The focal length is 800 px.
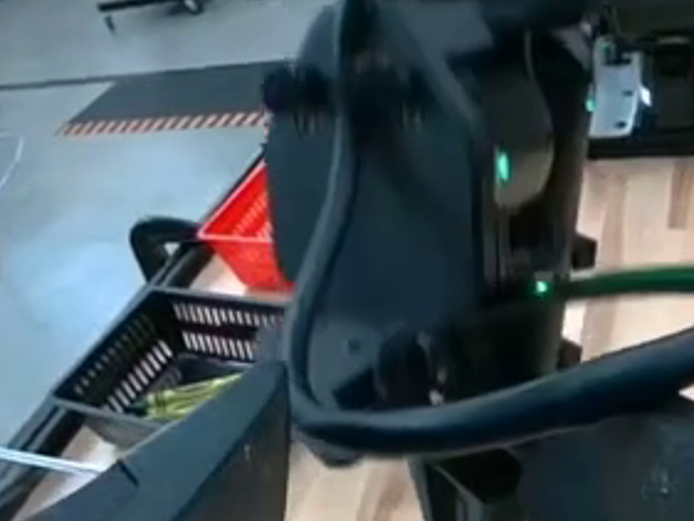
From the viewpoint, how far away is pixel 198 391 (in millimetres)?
531

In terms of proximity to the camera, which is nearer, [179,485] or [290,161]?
[179,485]

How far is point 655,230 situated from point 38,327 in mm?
2025

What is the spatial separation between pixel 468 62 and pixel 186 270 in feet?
1.619

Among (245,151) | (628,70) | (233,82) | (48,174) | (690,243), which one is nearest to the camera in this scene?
(690,243)

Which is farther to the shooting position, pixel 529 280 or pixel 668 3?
pixel 668 3

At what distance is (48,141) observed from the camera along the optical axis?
335.9 cm

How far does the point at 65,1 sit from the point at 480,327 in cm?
555.9

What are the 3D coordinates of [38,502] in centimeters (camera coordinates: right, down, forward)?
(-19.1, 15.0, 50.1)

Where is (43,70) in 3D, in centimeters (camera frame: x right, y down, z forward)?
(-157.4, -98.7, 418.7)

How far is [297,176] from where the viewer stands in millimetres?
203

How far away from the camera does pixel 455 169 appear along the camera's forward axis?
181mm

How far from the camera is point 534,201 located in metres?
0.203

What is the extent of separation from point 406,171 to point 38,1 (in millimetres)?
5760

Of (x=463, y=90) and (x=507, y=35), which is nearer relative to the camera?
(x=463, y=90)

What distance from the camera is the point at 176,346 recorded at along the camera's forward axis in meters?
0.571

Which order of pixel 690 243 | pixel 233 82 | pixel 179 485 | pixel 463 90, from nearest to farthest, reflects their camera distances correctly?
pixel 179 485 → pixel 463 90 → pixel 690 243 → pixel 233 82

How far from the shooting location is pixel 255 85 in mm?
3239

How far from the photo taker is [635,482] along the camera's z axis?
8.9 cm

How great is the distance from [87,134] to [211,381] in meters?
3.001

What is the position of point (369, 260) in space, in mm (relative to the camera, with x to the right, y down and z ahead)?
(6, 0, 202)

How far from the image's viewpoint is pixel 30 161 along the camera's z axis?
3261 mm

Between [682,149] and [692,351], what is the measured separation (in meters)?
0.566
